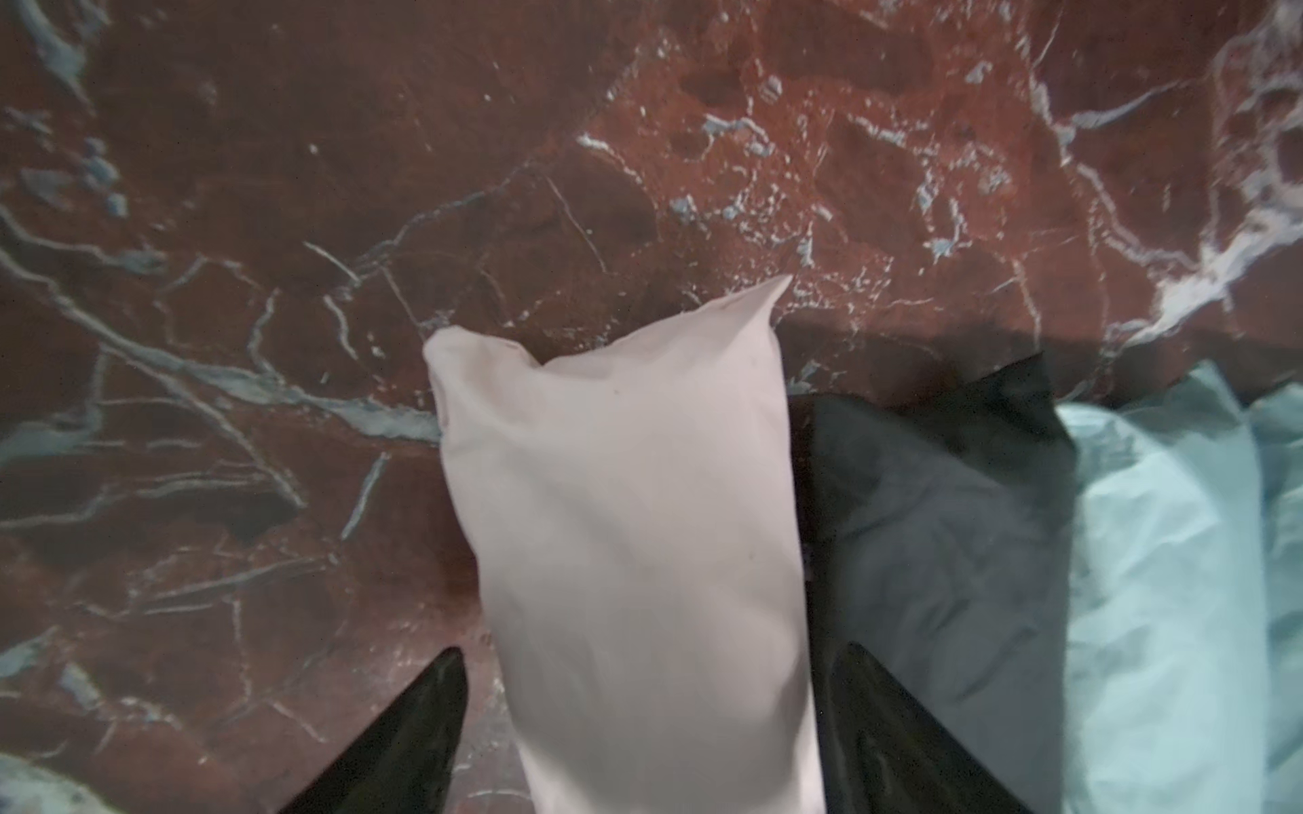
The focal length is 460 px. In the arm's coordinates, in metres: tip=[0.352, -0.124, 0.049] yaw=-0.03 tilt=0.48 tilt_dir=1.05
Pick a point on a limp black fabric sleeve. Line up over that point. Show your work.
Limp black fabric sleeve: pixel (943, 484)
Where the gripper would land: (622, 594)
Gap right in the image ≈ 0.066 m
Gap up in the image ≈ 0.033 m
Image right, in the arm's axes = (cos(yaw), sin(yaw)) = (cos(-0.03), sin(-0.03)) = (1.000, -0.030)
Image up, in the arm's axes = (-sin(yaw), cos(yaw)) = (0.030, 1.000)
Move = gap right × image right + gap up × image up = 0.066 × (1.000, -0.030) + 0.033 × (0.030, 1.000) = (0.067, 0.031) m
New position = tip + move = (0.352, -0.124) + (0.067, 0.031) = (0.419, -0.093) m
Distance to move = √(0.067² + 0.031²) = 0.074 m
Lined up before the move (within 0.02 m)? 0.074 ≥ 0.02, so no
